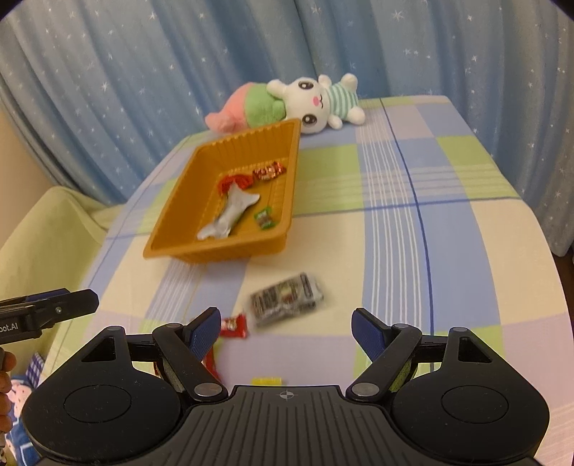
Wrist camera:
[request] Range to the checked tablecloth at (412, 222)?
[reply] ~0.305 m
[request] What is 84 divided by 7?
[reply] 84 divided by 7 is 12.
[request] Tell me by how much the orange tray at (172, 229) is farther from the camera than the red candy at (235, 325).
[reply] ~0.103 m
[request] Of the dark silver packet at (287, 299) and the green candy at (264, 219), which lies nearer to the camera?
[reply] the dark silver packet
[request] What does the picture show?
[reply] A black gripper reaches over a table with a checked cloth, where small packets lie in and around a tray and a plush toy sits near a curtain.
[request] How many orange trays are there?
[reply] There is one orange tray.
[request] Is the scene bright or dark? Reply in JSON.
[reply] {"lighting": "bright"}
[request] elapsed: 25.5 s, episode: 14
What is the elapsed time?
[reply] 25.5 s
